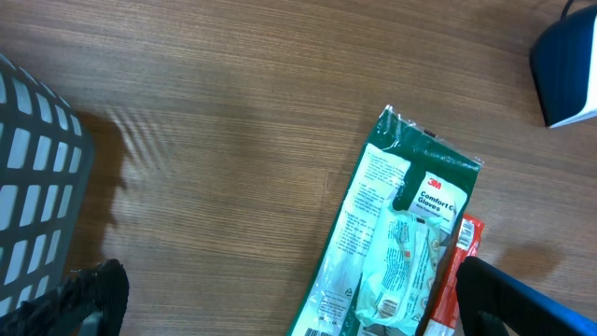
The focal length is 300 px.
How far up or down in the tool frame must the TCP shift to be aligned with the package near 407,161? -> 64 millimeters down
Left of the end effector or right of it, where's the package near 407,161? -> right
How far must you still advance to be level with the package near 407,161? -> 225 millimeters
